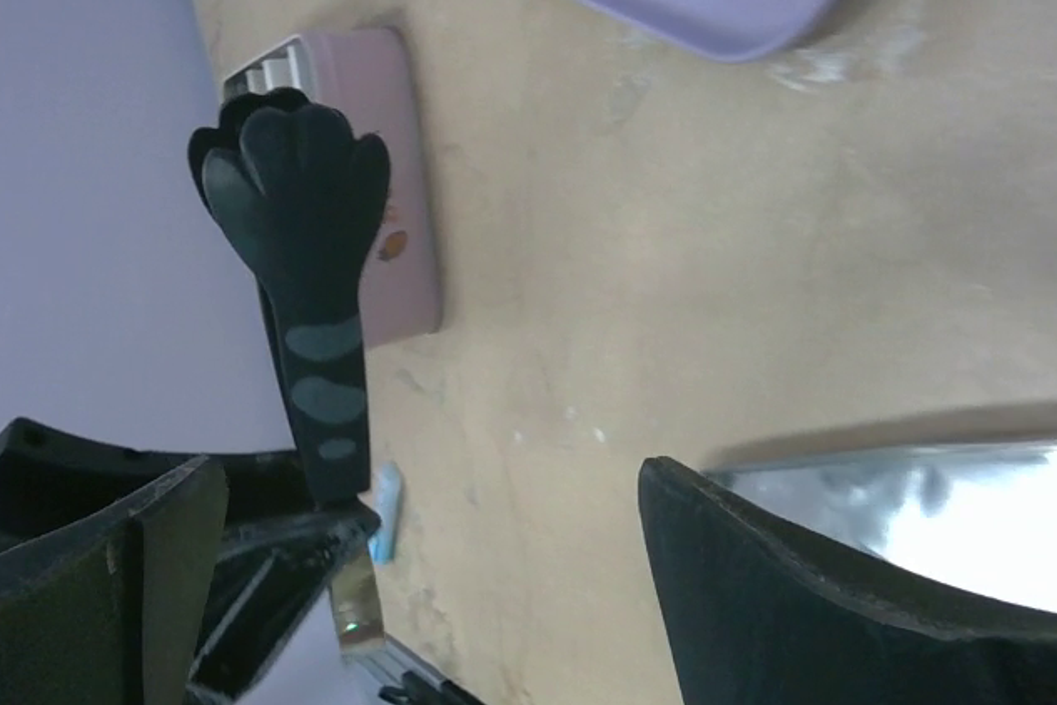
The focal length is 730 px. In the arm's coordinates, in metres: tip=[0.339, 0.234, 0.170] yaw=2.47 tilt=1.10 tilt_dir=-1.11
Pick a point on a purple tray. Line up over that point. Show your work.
Purple tray: pixel (733, 20)
Where the gripper would land: (888, 320)
Error right in the picture: about -0.070 m
Error up in the picture: about 0.078 m
Picture right, in the arm's axes = (cos(yaw), sin(yaw)) = (cos(2.47), sin(2.47)) = (-0.783, 0.622)
Picture up, in the arm's axes = (-sin(yaw), cos(yaw)) = (-0.622, -0.783)
Move = error right * picture right + error up * picture up = -0.070 * (-0.783, 0.622) + 0.078 * (-0.622, -0.783) = (0.006, -0.105) m
Target = tip + move = (0.339, 0.234) + (0.006, -0.105) = (0.345, 0.129) m
Distance to move = sqrt(0.006^2 + (-0.105)^2) = 0.105 m
Lined up before moving (within 0.02 m)? 0.105 >= 0.02, so no
